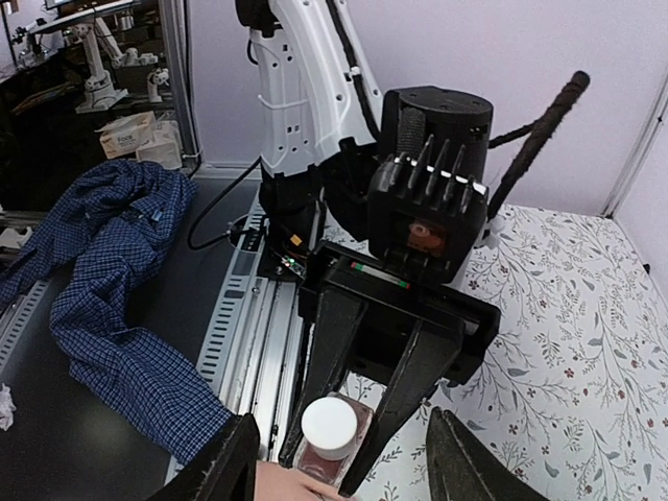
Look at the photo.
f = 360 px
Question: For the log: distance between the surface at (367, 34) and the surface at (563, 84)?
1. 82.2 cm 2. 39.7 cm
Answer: 2.

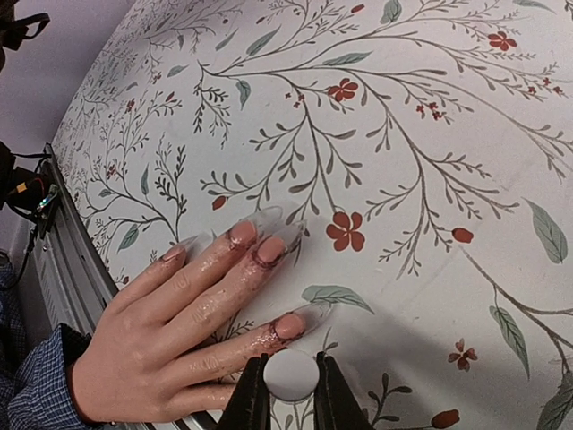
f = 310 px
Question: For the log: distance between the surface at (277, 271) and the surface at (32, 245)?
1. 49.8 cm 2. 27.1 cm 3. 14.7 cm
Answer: 1.

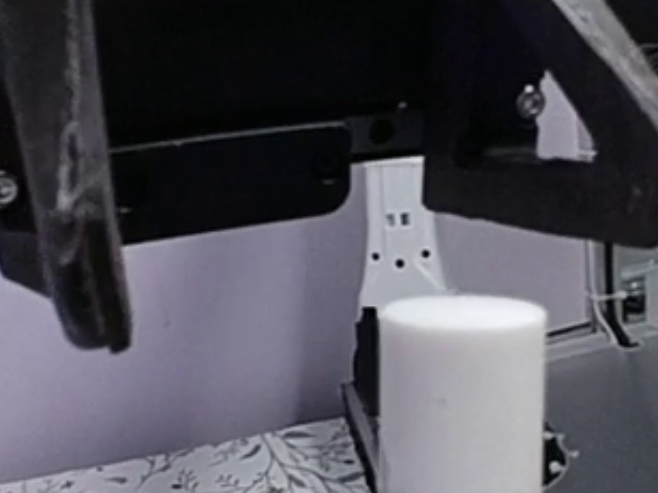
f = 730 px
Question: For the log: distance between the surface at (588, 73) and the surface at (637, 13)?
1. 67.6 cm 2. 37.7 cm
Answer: 1.

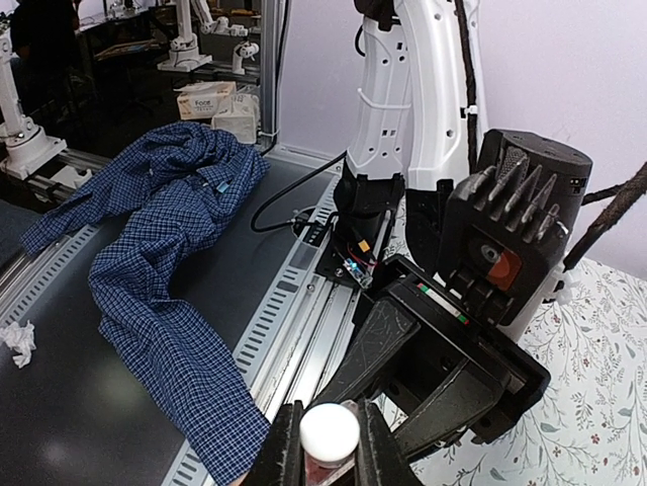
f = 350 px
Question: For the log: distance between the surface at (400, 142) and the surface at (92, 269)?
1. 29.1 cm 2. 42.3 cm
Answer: 2.

